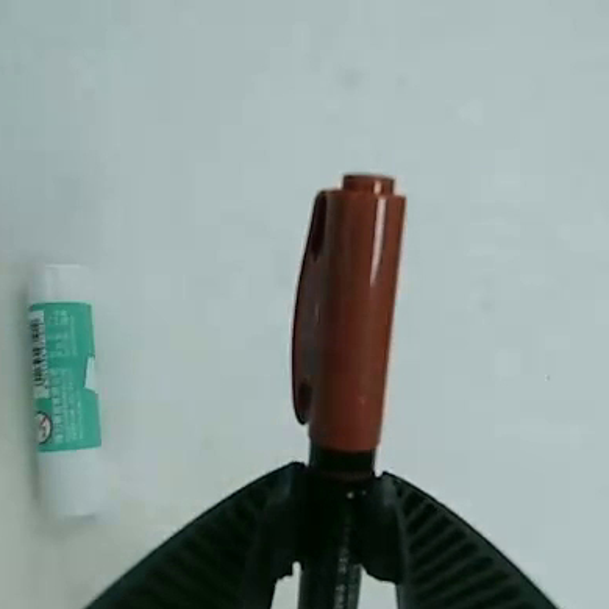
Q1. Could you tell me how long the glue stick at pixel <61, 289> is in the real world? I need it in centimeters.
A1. 9.0 centimeters.

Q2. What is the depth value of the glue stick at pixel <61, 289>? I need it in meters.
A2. 0.252 meters.

